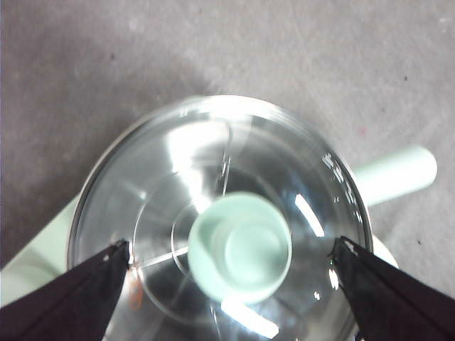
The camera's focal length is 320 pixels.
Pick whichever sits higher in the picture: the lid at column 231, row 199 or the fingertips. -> the lid at column 231, row 199
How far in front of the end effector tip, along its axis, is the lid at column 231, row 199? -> 1.1in
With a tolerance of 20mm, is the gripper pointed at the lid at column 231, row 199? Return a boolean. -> true
